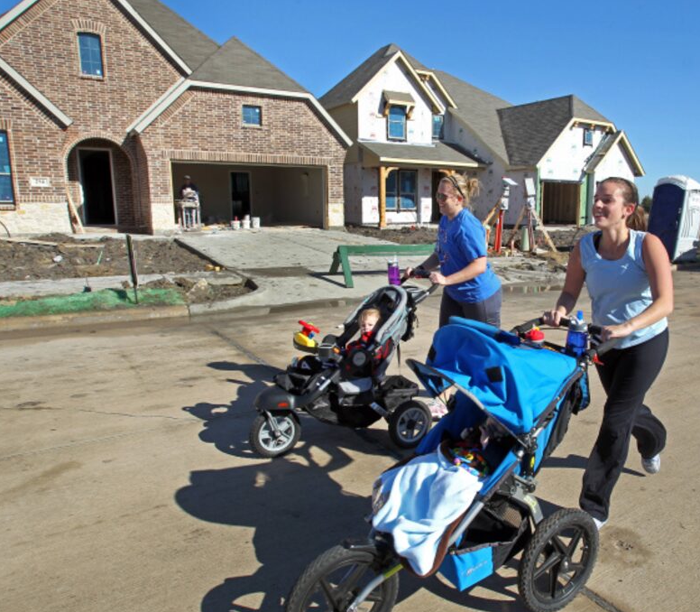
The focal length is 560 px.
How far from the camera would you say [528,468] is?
8.27ft

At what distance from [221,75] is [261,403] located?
1885cm

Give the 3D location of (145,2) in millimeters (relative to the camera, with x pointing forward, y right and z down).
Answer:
(25201, -9167, -13609)

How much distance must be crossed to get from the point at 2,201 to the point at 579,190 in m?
26.1

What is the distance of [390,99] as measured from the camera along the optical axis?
25.1m

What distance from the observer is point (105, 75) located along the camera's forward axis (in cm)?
1920

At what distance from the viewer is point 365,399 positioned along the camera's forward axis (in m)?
4.15

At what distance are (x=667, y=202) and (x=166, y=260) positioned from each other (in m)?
14.2

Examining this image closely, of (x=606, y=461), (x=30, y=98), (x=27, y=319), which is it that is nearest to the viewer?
(x=606, y=461)

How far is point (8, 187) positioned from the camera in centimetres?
1692

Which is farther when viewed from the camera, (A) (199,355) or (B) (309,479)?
(A) (199,355)

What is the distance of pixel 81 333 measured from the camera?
7794 mm

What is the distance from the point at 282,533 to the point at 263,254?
12693 millimetres

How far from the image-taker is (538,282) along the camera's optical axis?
13.0 m

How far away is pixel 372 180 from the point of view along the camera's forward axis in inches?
979

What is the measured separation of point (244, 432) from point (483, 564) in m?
2.50

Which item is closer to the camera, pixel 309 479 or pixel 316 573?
pixel 316 573

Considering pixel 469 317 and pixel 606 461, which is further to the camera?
pixel 469 317

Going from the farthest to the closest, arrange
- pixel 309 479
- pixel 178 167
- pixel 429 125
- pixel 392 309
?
pixel 429 125 > pixel 178 167 > pixel 392 309 > pixel 309 479

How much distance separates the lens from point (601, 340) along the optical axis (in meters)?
2.71

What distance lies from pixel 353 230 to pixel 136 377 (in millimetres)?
17389

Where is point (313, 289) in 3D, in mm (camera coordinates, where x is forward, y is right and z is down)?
(11034, -720, -327)

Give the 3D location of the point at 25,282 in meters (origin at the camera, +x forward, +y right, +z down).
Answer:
(10.53, -6.13, -0.45)
